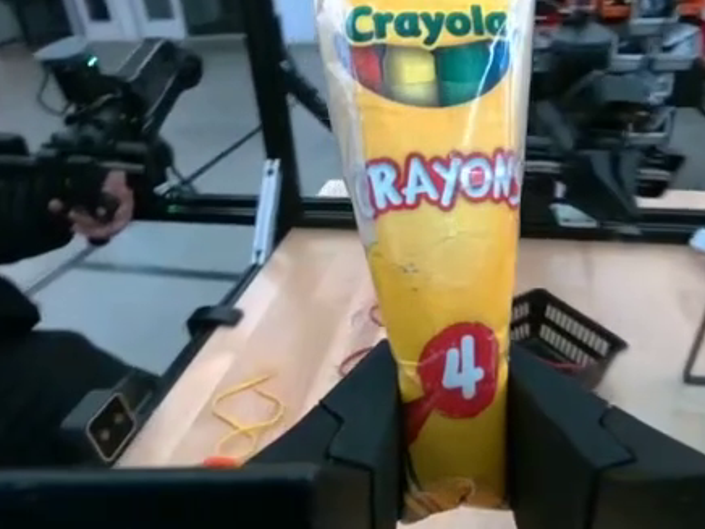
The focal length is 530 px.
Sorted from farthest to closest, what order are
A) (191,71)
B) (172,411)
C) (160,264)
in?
(160,264) → (191,71) → (172,411)

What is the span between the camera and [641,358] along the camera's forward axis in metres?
0.486

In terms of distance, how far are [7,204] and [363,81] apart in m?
0.731

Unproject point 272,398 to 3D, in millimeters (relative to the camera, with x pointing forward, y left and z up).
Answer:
(497, 74, -126)

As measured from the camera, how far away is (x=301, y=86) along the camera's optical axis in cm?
70.2

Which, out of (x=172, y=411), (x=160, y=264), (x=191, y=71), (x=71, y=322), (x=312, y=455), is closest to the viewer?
(x=312, y=455)

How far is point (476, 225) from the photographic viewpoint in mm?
75

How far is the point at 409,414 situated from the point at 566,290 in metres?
0.568

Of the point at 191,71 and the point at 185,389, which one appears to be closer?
the point at 185,389

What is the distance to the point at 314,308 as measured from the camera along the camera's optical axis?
61.8cm

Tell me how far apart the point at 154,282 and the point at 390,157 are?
2.528m

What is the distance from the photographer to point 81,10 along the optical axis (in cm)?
480.7

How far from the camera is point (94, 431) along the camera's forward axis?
1.400ft

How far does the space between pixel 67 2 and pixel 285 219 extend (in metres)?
5.147

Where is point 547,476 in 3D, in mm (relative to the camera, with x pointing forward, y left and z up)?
(69, -27, -29)

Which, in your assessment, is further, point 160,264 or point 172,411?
point 160,264

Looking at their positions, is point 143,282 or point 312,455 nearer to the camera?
point 312,455

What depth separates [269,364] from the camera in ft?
1.775

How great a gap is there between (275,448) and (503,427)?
1.59 inches

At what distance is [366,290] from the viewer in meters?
0.641

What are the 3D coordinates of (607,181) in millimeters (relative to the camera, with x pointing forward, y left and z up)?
(473, -239, 77)

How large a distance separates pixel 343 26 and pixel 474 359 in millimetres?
52

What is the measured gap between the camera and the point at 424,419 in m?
0.083
